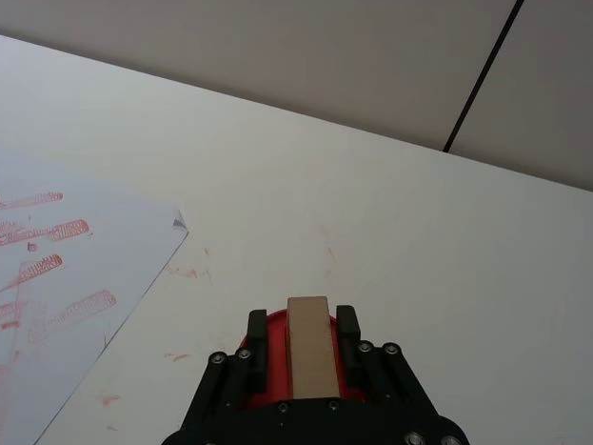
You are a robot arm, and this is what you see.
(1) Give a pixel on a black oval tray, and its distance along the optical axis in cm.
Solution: no black oval tray in this image
